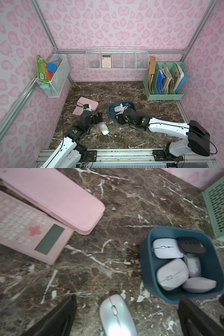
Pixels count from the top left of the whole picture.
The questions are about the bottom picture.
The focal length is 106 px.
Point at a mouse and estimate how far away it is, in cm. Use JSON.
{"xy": [117, 317], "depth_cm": 20.1}
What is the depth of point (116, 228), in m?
0.29
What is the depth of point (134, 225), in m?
0.32
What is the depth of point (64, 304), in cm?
7.7
